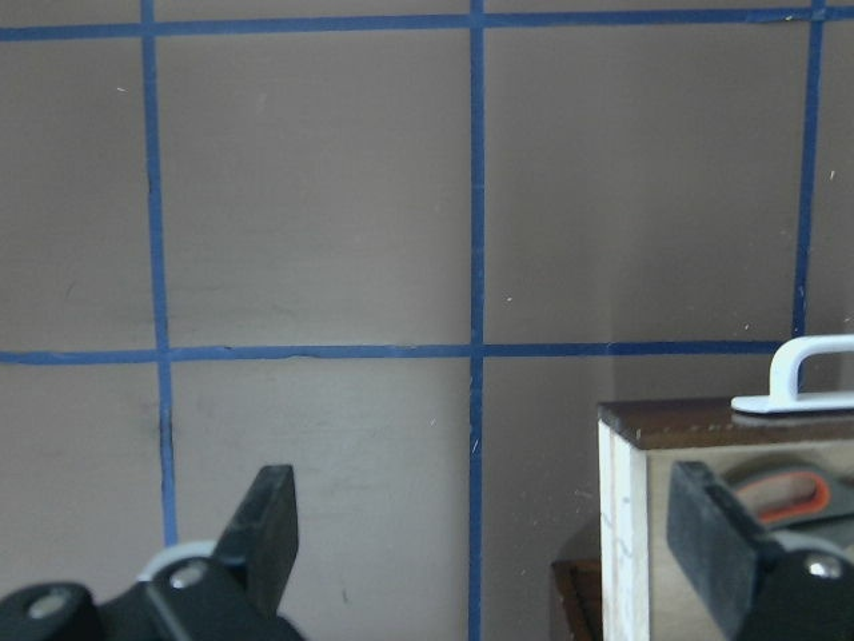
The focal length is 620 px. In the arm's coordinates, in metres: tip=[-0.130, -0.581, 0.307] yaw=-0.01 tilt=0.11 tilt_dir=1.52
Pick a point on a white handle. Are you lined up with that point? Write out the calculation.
White handle: pixel (783, 399)
Going straight down, the gripper lands at: (460, 332)
Gap right in the picture ≈ 0.158 m
Gap up in the picture ≈ -0.018 m
Picture right, in the arm's axes = (cos(yaw), sin(yaw)) = (cos(-0.01), sin(-0.01)) = (1.000, -0.010)
Picture up, in the arm's axes = (-sin(yaw), cos(yaw)) = (0.010, 1.000)
Move = gap right × picture right + gap up × picture up = 0.158 × (1.000, -0.010) + (-0.018) × (0.010, 1.000) = (0.158, -0.020) m
Goal = tip + move = (-0.130, -0.581) + (0.158, -0.020) = (0.028, -0.601) m
Length of the move = √(0.158² + (-0.020)²) = 0.159 m
Lined up (within 0.02 m)? 0.159 ≥ 0.02, so no
